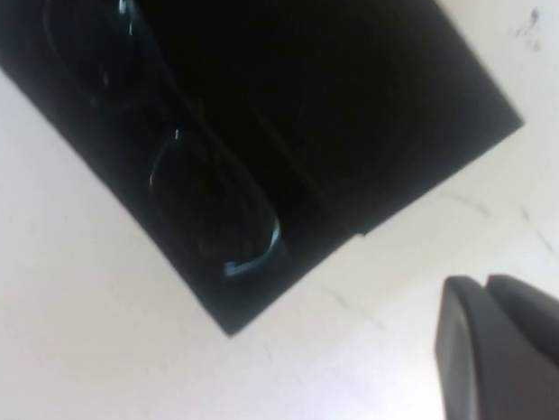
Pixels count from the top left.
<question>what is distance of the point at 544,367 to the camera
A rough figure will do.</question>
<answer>8cm</answer>
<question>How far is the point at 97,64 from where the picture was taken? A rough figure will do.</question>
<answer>23cm</answer>
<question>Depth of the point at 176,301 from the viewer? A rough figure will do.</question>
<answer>25cm</answer>
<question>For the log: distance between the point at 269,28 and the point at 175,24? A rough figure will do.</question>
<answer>4cm</answer>
